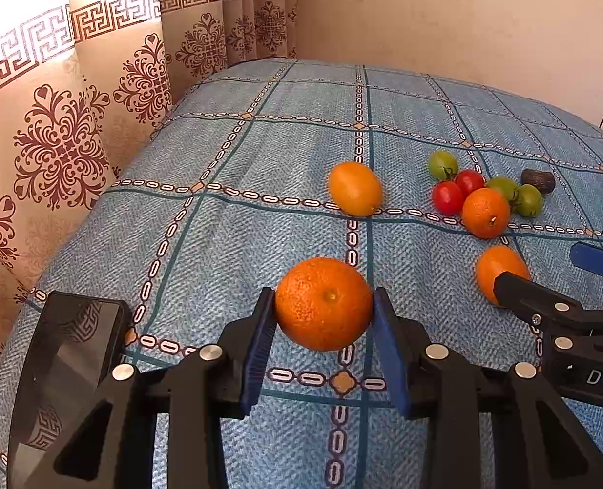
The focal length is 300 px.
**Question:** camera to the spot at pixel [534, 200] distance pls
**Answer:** The spot at pixel [534, 200] is at a depth of 205 mm.

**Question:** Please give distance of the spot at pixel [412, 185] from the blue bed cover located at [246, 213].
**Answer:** The actual distance between the spot at pixel [412, 185] and the blue bed cover located at [246, 213] is close to 138 mm.

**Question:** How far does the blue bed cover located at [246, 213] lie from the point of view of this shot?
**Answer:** The camera sees the blue bed cover located at [246, 213] at a depth of 220 mm.

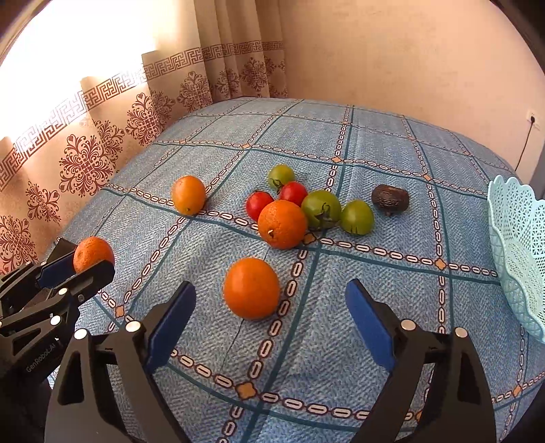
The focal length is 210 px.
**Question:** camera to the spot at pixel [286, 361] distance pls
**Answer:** The spot at pixel [286, 361] is at a depth of 114 mm.

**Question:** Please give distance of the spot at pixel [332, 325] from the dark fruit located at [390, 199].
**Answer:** The actual distance between the spot at pixel [332, 325] and the dark fruit located at [390, 199] is close to 119 mm.

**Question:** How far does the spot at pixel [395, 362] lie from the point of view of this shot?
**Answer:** The camera sees the spot at pixel [395, 362] at a depth of 51 mm.

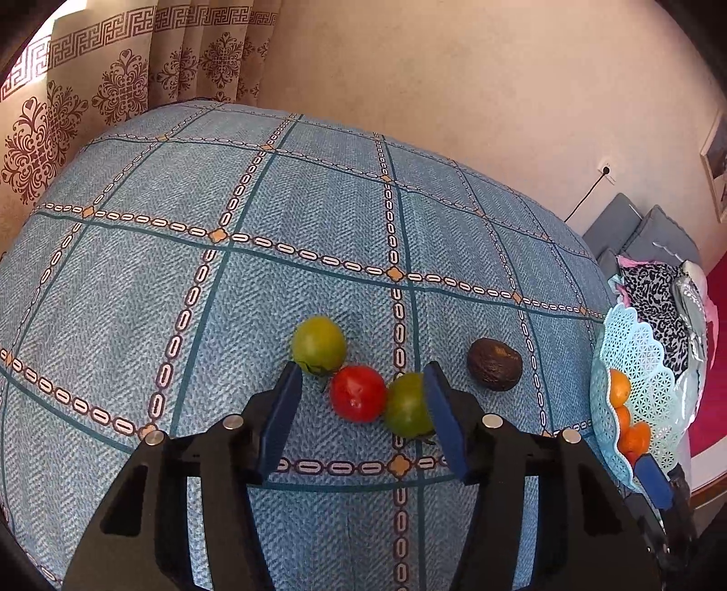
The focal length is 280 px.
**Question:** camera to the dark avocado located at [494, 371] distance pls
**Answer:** The dark avocado located at [494, 371] is at a depth of 155 mm.

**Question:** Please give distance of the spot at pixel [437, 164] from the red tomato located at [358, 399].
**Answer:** The actual distance between the spot at pixel [437, 164] and the red tomato located at [358, 399] is close to 360 mm.

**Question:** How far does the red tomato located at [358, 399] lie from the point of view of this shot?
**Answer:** The camera sees the red tomato located at [358, 399] at a depth of 123 mm.

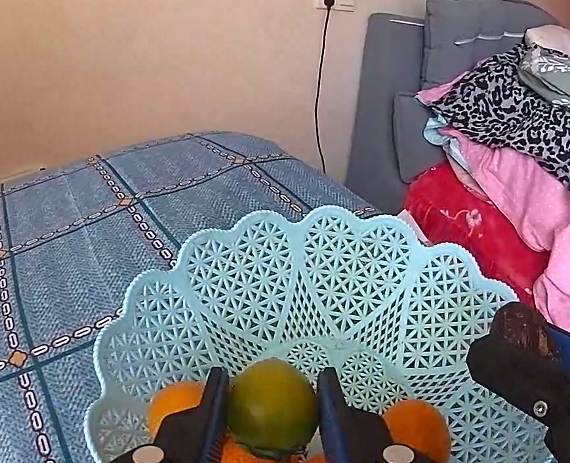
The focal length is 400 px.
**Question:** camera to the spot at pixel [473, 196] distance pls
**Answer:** The spot at pixel [473, 196] is at a depth of 1249 mm.

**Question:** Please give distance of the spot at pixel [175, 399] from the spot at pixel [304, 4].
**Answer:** The actual distance between the spot at pixel [175, 399] and the spot at pixel [304, 4] is close to 1317 mm.

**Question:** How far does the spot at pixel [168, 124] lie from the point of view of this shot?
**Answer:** The camera sees the spot at pixel [168, 124] at a depth of 1132 mm.

